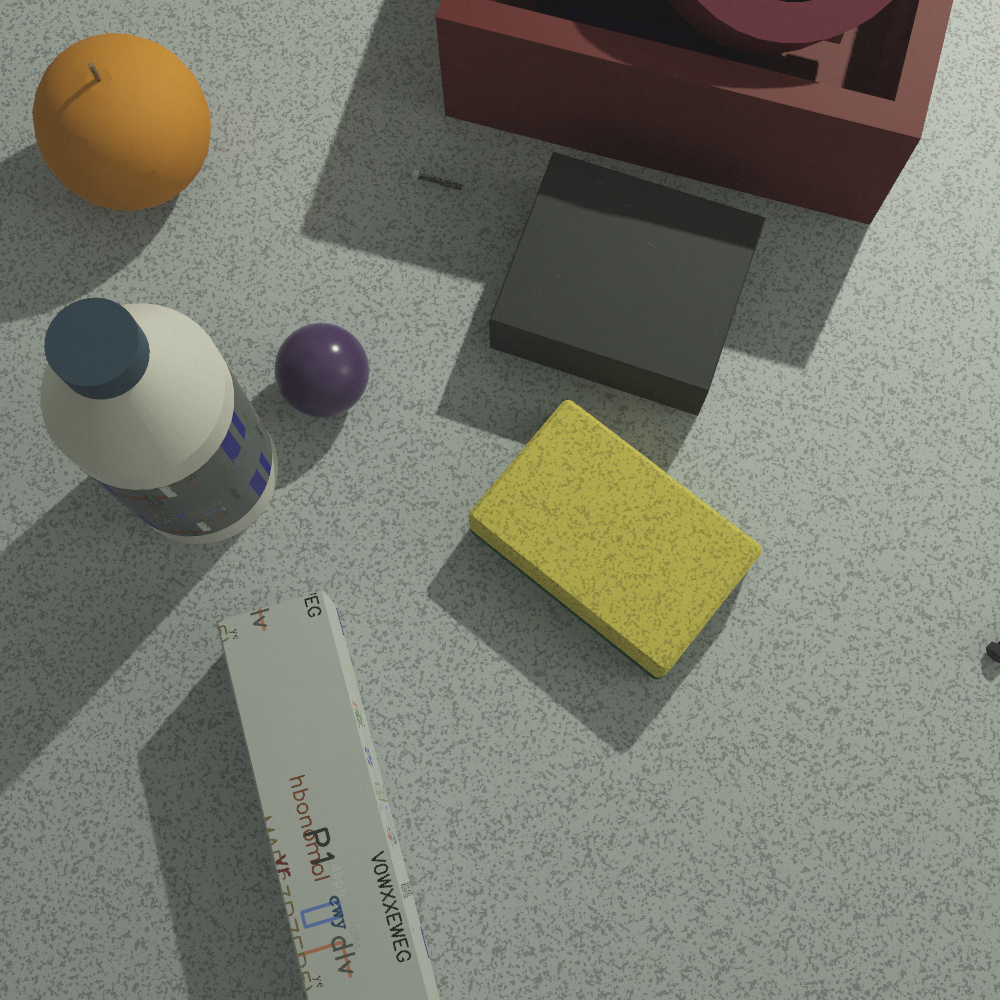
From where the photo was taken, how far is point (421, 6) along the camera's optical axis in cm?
61.2

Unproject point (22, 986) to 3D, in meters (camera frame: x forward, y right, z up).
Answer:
(0.505, -0.187, -0.190)

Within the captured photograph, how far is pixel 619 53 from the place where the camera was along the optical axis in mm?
519

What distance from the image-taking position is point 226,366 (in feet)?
1.533

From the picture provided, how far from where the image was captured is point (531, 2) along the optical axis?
0.608 meters

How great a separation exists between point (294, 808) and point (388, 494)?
14.0 cm

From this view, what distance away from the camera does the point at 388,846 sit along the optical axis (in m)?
0.478

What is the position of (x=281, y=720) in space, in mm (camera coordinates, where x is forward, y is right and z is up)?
(490, -83, -84)

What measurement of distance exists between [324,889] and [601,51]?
1.126 feet

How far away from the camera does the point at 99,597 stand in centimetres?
54.3

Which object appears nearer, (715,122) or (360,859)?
(360,859)

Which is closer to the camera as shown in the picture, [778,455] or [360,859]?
[360,859]

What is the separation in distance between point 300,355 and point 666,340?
0.494ft

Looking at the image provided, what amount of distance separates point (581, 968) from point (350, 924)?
0.097 m

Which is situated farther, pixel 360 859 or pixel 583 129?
pixel 583 129

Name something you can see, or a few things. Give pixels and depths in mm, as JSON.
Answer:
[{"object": "ball", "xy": [321, 370], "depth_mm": 526}, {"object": "bottle", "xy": [156, 418], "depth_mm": 433}]

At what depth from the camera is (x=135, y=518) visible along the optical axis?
1.808 ft

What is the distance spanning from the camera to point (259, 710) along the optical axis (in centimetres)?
49.1
